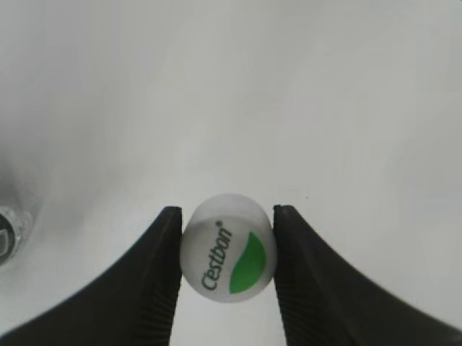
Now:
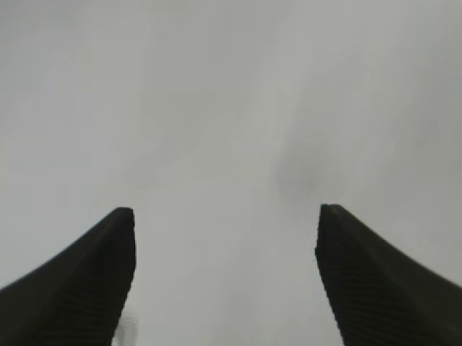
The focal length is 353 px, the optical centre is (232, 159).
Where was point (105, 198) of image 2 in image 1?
[251, 182]
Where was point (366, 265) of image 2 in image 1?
on the gripper
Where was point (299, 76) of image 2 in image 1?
[382, 110]
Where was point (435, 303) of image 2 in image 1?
on the gripper
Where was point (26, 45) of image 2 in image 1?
[214, 87]
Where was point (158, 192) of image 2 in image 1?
[283, 181]
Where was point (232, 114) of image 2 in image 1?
[334, 134]
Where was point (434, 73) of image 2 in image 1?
out of view
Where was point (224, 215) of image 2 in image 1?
[324, 200]
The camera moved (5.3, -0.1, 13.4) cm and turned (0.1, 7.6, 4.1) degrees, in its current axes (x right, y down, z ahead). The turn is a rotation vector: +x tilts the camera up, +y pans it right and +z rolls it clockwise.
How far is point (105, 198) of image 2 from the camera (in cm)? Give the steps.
Match in image 1: (251, 182)
Lens distortion: small
Corrected for the turn = (251, 182) rotated by (-0.1, -7.6, -4.1) degrees = (206, 183)
Disparity in x = 206 - 105 = 101 px
Pixels from centre = 206 - 232 = -26 px
Depth = (focal length * move right - pixels from centre * move ahead) / disparity = (353 * 5.3 - (-26) * 13.4) / 101 = (1870.9 - (-348.4)) / 101 = 2219.3 / 101 = 22.0 cm
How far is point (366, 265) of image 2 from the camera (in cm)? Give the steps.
Match in image 1: it moves with the camera, so can't triangulate
Depth by eye ≈ 8.6 cm
